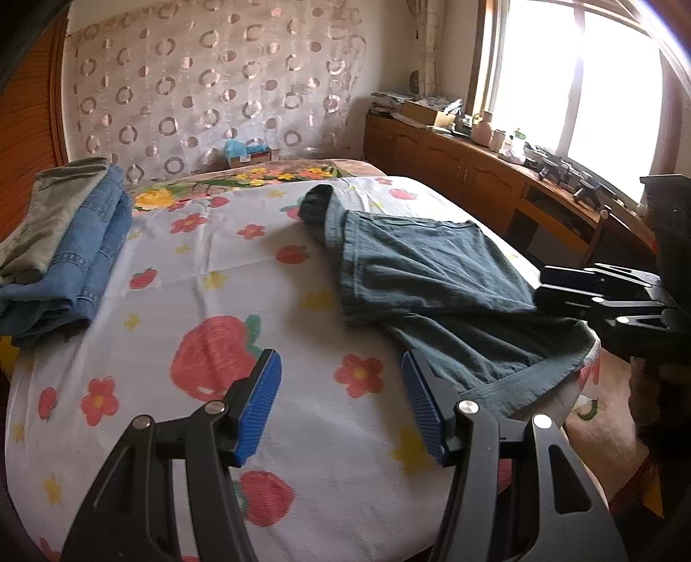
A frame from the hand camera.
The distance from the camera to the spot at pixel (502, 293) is 247 millimeters.
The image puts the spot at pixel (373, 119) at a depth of 1844 millimeters.
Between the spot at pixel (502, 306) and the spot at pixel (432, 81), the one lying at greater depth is the spot at pixel (432, 81).
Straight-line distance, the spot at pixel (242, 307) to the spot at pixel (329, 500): 162 millimeters.
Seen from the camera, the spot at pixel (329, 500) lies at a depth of 110 millimeters.
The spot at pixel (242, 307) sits 211 millimeters from the camera.
